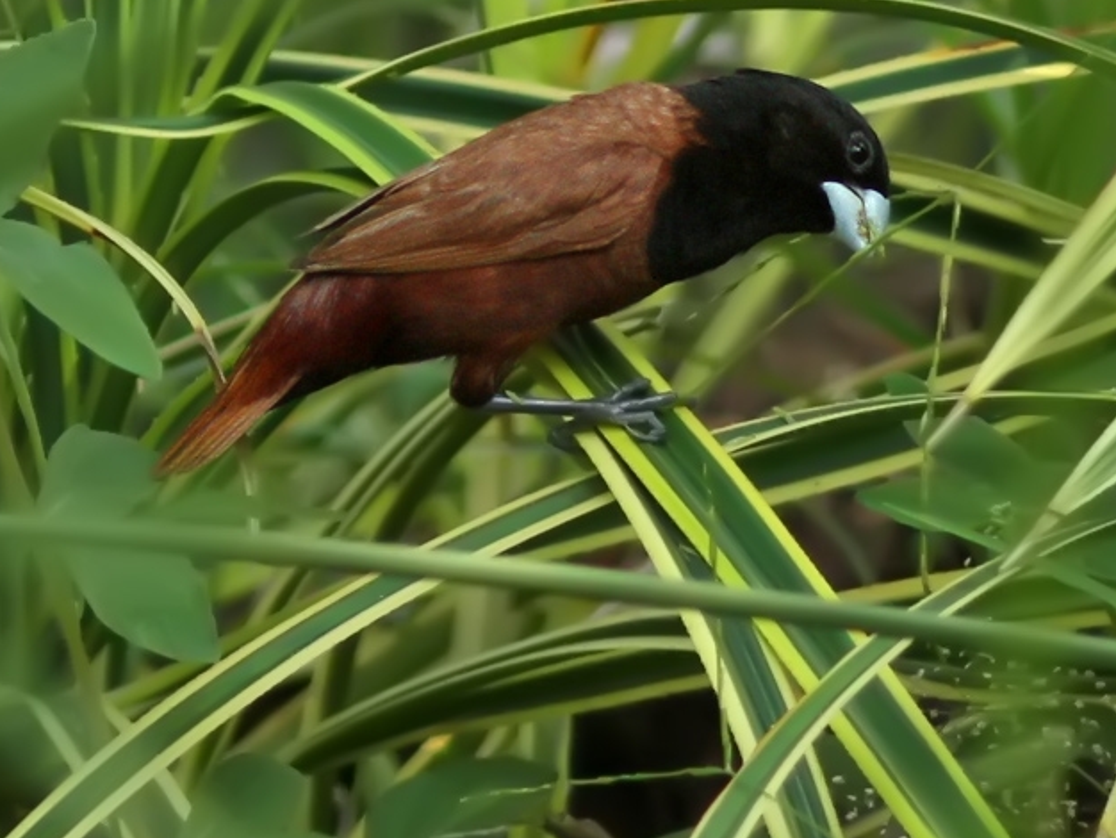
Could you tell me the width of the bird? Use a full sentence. The bird is roughly 46 millimetres across.
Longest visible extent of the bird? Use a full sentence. The span of the bird along its longest direction is 108 millimetres.
